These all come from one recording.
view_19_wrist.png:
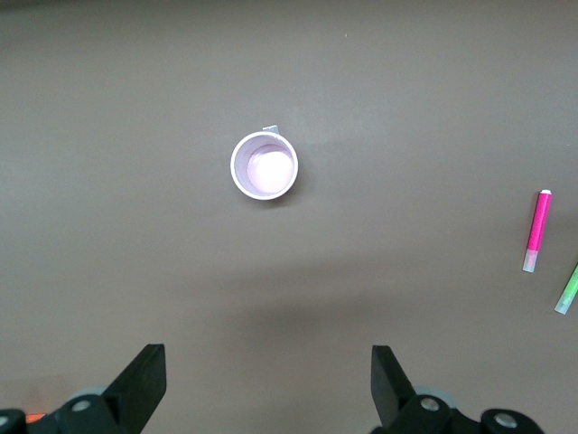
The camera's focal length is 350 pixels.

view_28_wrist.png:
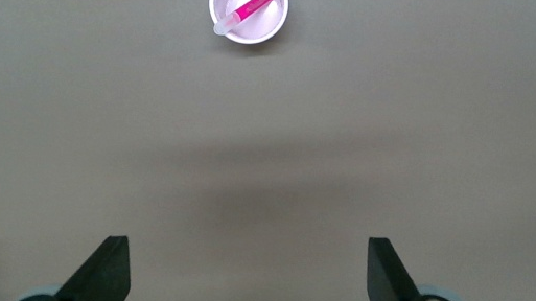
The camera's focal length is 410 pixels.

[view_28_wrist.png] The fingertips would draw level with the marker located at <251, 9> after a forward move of 13.2 inches.
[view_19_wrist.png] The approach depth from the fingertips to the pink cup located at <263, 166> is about 15.6 inches.
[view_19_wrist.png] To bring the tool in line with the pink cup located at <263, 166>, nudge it left.
